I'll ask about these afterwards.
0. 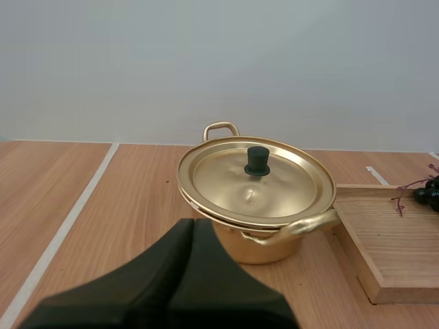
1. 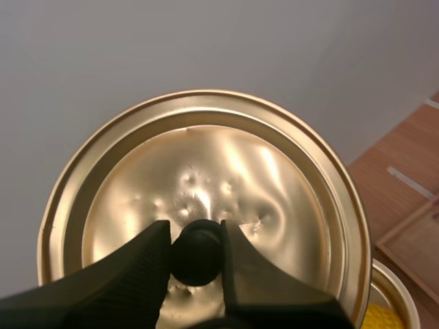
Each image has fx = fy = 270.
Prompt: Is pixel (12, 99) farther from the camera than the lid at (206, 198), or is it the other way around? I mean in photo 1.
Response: Pixel (12, 99)

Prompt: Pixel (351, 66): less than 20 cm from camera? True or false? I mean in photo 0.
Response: False

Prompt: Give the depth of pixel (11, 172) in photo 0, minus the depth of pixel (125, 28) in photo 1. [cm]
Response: 14.2 cm

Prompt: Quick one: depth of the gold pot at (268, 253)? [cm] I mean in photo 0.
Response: About 26.1 cm

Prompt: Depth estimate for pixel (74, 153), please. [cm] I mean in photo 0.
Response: About 45.1 cm

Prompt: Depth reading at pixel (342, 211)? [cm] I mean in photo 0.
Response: About 34.7 cm

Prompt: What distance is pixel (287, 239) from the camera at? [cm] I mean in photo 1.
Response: About 14.0 cm

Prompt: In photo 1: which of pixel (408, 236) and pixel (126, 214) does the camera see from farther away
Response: Pixel (408, 236)

